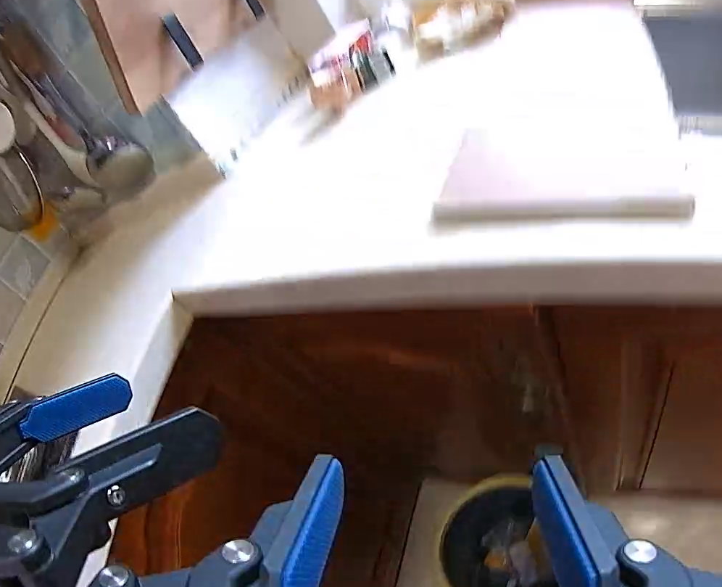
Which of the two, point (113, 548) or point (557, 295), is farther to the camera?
point (113, 548)

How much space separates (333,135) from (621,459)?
0.555 meters

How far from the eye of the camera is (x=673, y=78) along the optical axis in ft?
1.510

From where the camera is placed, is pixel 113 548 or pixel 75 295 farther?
pixel 75 295

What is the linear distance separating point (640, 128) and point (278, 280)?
288mm

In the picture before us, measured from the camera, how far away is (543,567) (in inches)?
26.28

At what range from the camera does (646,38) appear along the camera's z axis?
0.324m

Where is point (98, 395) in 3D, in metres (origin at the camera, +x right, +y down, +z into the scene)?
(-0.127, 0.043, 0.180)

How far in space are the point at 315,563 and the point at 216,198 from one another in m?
0.496

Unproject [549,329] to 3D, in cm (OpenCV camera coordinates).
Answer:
(13.4, 2.4, 29.5)

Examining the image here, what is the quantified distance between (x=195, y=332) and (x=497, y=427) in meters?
0.357

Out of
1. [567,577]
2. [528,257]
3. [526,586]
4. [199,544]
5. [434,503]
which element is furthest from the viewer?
[434,503]

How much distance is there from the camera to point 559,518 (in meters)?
0.081

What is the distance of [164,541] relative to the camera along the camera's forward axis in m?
0.401

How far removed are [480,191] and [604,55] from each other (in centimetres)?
22.2

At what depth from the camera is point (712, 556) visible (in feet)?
1.756

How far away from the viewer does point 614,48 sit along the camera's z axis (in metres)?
0.330

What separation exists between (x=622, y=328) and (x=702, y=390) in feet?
0.436

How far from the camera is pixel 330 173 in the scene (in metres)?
0.405

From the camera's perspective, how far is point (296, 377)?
0.569m

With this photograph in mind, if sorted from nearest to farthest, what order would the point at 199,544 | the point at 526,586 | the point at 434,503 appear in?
the point at 199,544 → the point at 526,586 → the point at 434,503

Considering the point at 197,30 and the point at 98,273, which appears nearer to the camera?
the point at 197,30

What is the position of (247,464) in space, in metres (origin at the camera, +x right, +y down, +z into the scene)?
(-0.150, 0.210, 0.520)
